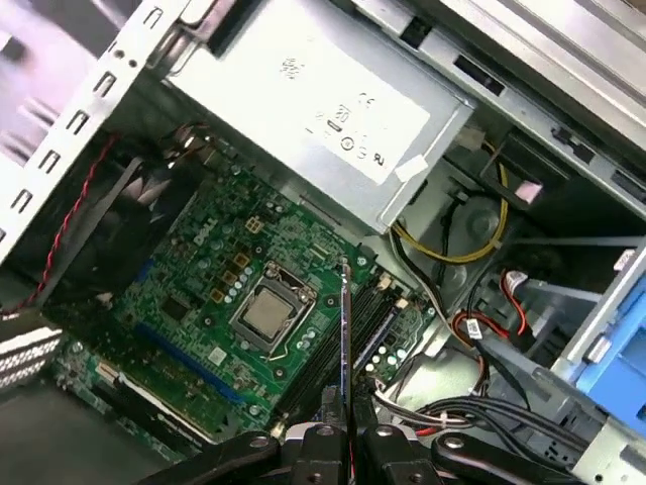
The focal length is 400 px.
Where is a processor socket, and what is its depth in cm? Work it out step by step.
Location: (279, 302)
Endpoints: (251, 343), (295, 277)
Size in pixels = √((295 − 251)² + (343 − 277)²) = 79 px
Physical size ≈ 6.6 cm
Distance = focal length × physical size / size in pixels = 400 × 6.6 / 79 = 33.4 cm
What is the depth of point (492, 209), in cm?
34.6
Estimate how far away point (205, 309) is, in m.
0.34
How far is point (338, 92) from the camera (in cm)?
19.6
